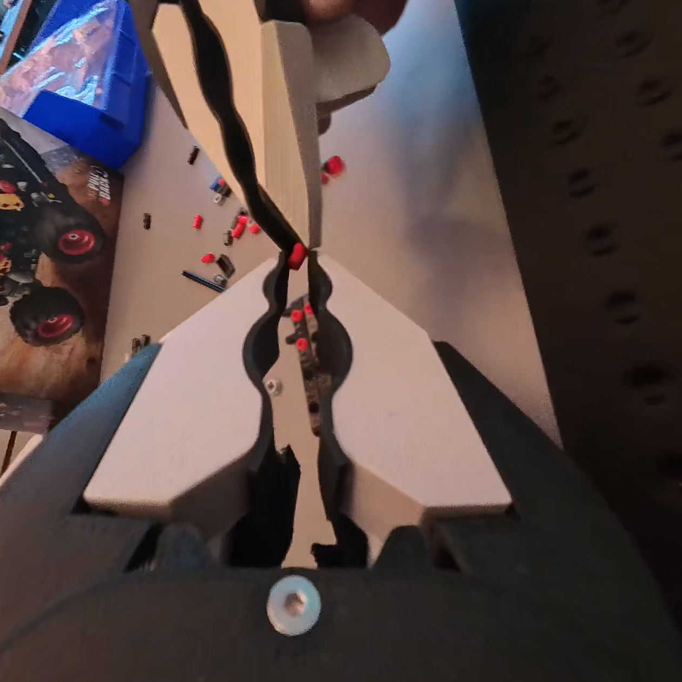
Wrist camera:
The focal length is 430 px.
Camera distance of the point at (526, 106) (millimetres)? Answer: From the lens, the point at (526, 106) is about 161 mm away.
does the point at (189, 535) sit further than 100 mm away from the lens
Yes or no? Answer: No.
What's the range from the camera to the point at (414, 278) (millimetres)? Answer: The point at (414, 278) has a depth from the camera of 194 mm.
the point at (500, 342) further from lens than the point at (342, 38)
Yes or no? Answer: Yes.
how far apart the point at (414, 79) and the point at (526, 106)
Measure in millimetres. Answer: Going straight from the point at (414, 79) to the point at (526, 106) covers 85 mm.
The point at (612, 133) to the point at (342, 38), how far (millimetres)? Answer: Measured in 3D, the distance from the point at (612, 133) to the point at (342, 38) is 91 mm.
